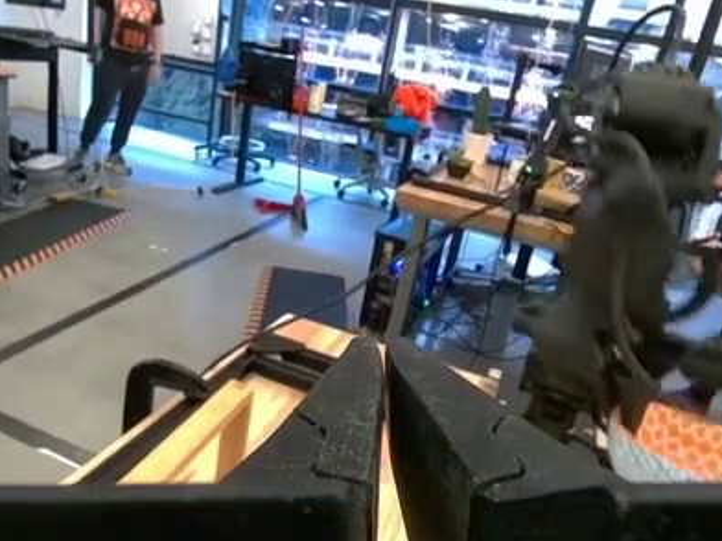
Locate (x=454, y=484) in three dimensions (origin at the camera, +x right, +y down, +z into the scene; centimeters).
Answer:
(1.0, 2.4, 6.7)

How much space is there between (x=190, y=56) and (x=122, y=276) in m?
2.730

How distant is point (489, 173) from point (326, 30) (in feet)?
9.119

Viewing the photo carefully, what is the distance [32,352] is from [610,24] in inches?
169.98

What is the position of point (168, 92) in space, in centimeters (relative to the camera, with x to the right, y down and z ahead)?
(-172.0, -158.6, 519.1)

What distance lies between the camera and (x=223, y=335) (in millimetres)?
2682

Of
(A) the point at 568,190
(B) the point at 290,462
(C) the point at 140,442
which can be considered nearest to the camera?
(B) the point at 290,462

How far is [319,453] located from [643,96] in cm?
42.0

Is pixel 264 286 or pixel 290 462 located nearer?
pixel 290 462

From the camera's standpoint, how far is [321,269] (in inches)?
143.74

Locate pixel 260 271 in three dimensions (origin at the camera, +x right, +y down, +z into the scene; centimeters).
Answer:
(-59.1, 0.5, 346.6)

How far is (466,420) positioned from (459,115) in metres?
4.747

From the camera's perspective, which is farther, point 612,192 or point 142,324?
point 142,324

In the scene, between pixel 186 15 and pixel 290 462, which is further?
pixel 186 15

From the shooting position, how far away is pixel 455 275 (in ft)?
10.686

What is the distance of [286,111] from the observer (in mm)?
4629

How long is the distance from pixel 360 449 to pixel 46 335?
271.6cm

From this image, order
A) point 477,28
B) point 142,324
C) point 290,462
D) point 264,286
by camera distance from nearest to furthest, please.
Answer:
point 290,462 < point 142,324 < point 264,286 < point 477,28

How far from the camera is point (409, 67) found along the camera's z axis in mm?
4601

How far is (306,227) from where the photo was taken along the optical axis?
4438 millimetres

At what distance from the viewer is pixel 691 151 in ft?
1.348

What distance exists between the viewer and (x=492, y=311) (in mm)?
2952

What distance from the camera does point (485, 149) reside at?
8.866 feet
